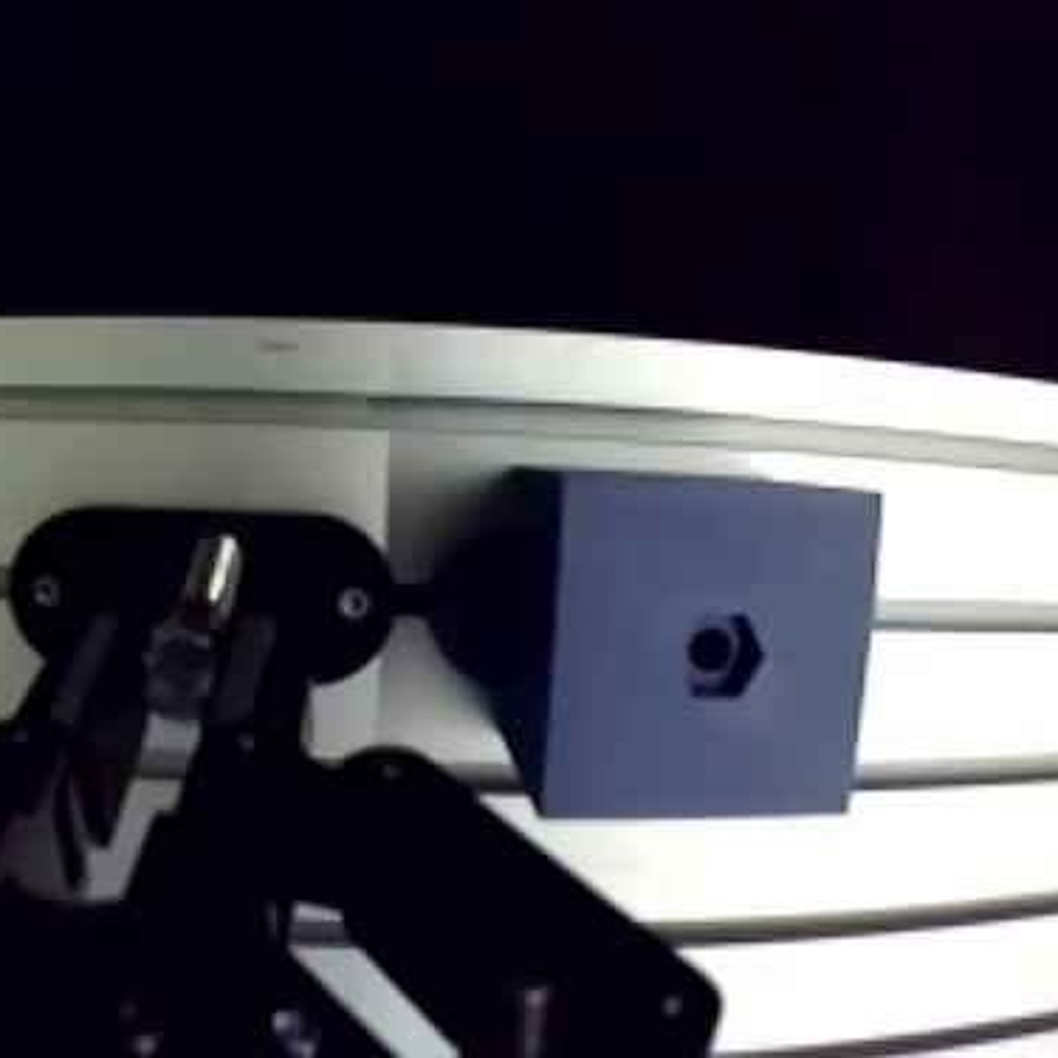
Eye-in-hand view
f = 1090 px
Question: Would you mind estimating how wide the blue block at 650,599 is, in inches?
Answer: 2.9 in

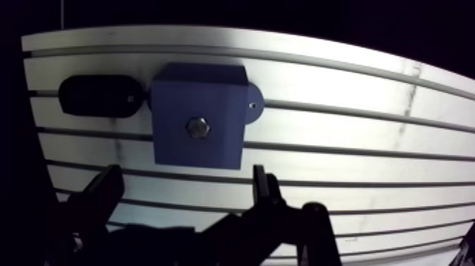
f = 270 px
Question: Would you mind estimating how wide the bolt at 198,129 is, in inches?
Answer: 0.7 in

